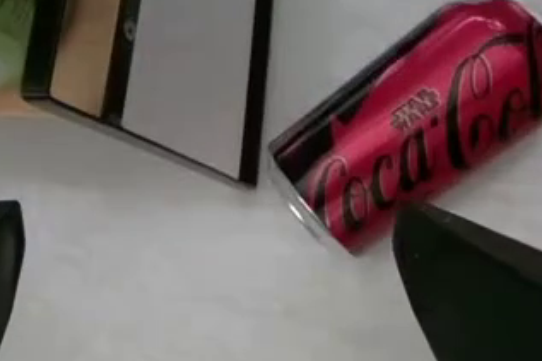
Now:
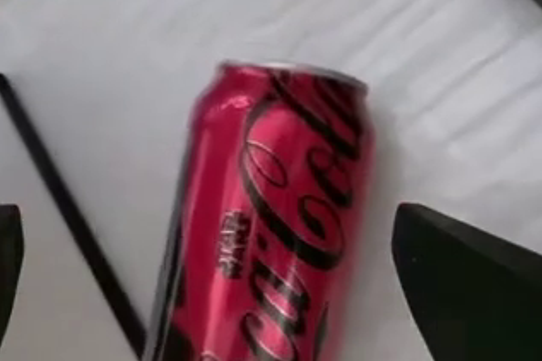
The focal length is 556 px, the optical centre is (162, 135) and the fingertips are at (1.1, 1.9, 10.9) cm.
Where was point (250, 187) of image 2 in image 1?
[455, 84]
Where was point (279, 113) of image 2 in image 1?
[517, 52]
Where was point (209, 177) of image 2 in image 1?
[432, 57]
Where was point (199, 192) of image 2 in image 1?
[413, 61]
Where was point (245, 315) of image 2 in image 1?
[385, 155]
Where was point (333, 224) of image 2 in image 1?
[484, 146]
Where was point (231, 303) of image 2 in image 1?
[382, 142]
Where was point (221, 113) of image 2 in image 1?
[472, 22]
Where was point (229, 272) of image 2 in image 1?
[397, 124]
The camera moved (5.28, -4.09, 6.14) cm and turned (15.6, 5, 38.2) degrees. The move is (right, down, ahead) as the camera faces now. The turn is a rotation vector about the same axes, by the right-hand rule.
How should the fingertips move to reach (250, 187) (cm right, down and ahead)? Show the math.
Match in image 1: (455, 84)
Lens distortion: small
Corrected for the turn = (455, 84) rotated by (-15.6, -5, -38.2) degrees = (351, 79)
Parallax in y = 79 - 187 = -108 px
Pixels from centre = 79 - 135 = -56 px
Depth = (focal length · move down - pixels from centre · move ahead) / parallax = (556 · (-4.09) - (-56) · 6.14) / (-108) = (-2274.04 - (-343.84)) / (-108) = -1930.2 / (-108) = 17.9 cm
Right of the camera = (x - centre x) · depth / focal length = (250 - 162) · 17.9 / 556 = 2.8 cm
Down from the camera = (y - centre y) · depth / focal length = (187 - 135) · 17.9 / 556 = 1.7 cm
From the fingertips = (right, down, depth) - fingertips = (2.8, 1.7, 17.9) - (1.1, 1.9, 10.9) = (1.7, -0.2, 7.0) cm
Between the fingers? no
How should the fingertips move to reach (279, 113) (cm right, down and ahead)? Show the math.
Match in image 1: (517, 52)
Lens distortion: small
Corrected for the turn = (517, 52) rotated by (-15.6, -5, -38.2) degrees = (372, 25)
Parallax in x = 372 - 279 = 93 px
Pixels from centre = 372 - 162 = 210 px
Depth = (focal length · move right - pixels from centre · move ahead) / parallax = (556 · 5.28 - 210 · 6.14) / 93 = (2935.68 - 1289.4) / 93 = 1646.28 / 93 = 17.7 cm
Right of the camera = (x - centre x) · depth / focal length = (279 - 162) · 17.7 / 556 = 3.7 cm
Down from the camera = (y - centre y) · depth / focal length = (113 - 135) · 17.7 / 556 = -0.7 cm
From the fingertips = (right, down, depth) - fingertips = (3.7, -0.7, 17.7) - (1.1, 1.9, 10.9) = (2.6, -2.6, 6.8) cm
Between the fingers? no
